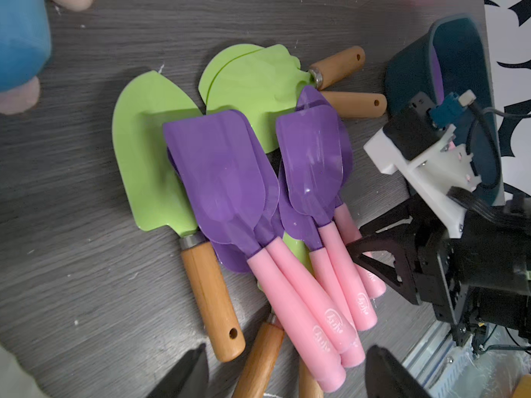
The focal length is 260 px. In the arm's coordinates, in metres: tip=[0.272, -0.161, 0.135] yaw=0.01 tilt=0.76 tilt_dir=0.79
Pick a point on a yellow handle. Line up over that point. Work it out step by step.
Yellow handle: at (197, 258)
Going straight down, the gripper lands at: (203, 303)
Offset right in the picture ≈ -0.004 m
Offset up in the picture ≈ 0.029 m
Picture right, in the arm's axes = (cos(yaw), sin(yaw)) = (cos(0.01), sin(0.01)) = (1.000, 0.010)
Picture up, in the arm's axes = (-sin(yaw), cos(yaw)) = (-0.010, 1.000)
Move = offset right × picture right + offset up × picture up = -0.004 × (1.000, 0.010) + 0.029 × (-0.010, 1.000) = (-0.004, 0.029) m
Goal = tip + move = (0.272, -0.161) + (-0.004, 0.029) = (0.268, -0.132) m
Distance to move = √((-0.004)² + 0.029²) = 0.029 m
Already lined up (within 0.02 m)? 0.029 ≥ 0.02, so no
